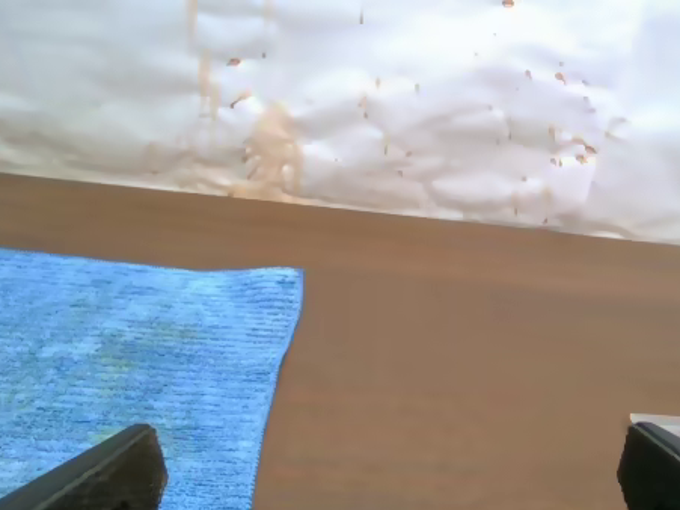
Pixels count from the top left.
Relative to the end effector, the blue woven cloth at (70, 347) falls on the left.
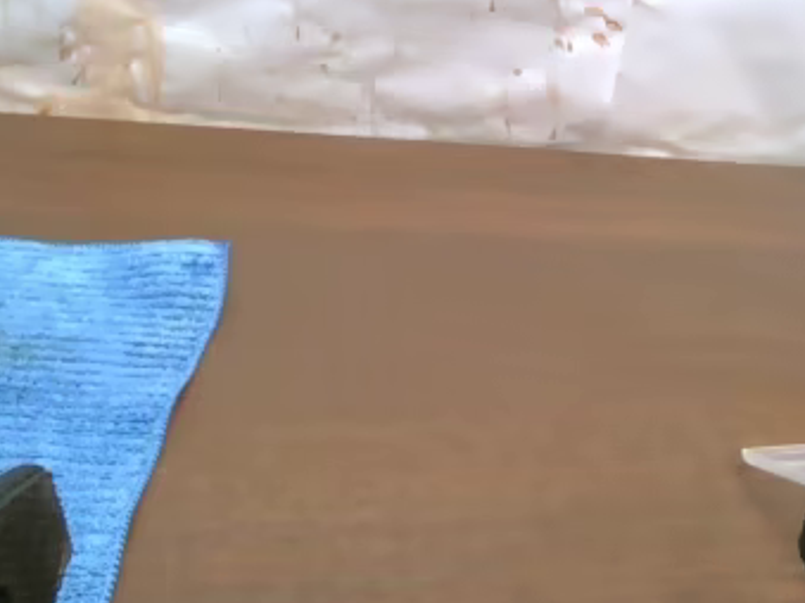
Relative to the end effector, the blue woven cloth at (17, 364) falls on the left.
